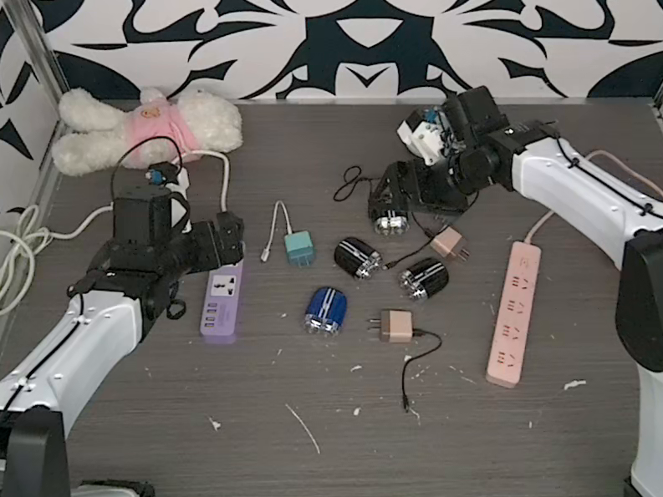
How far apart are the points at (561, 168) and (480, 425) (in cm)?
40.7
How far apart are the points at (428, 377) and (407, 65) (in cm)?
57.8
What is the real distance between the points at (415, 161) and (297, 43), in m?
0.431
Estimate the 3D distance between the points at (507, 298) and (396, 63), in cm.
49.4
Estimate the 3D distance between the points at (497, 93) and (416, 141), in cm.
44.5
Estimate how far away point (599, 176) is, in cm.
62.6
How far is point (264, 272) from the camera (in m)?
0.984
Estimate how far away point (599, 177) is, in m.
0.625
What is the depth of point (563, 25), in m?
1.139
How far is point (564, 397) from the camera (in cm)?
87.5
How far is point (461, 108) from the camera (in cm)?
79.1
